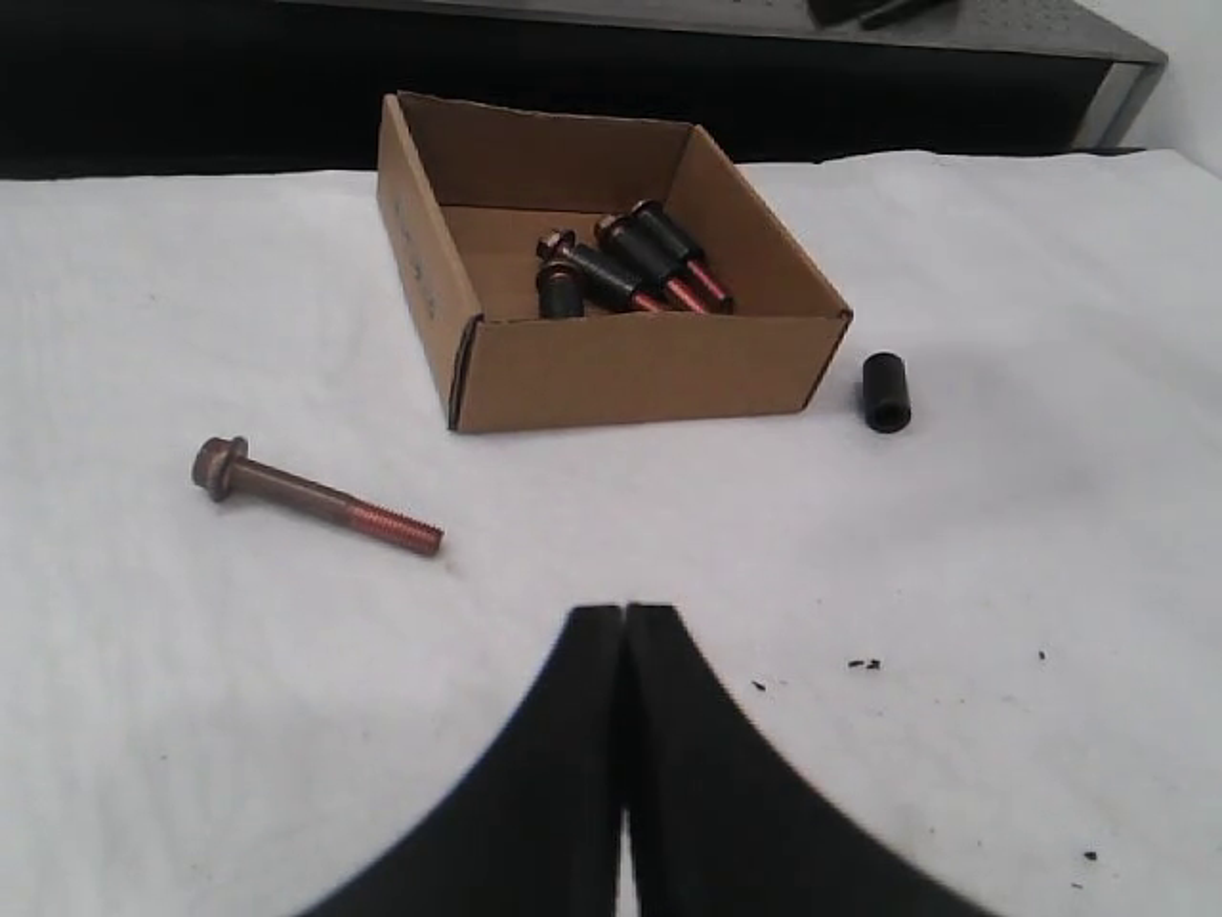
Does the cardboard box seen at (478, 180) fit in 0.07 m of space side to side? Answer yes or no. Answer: no
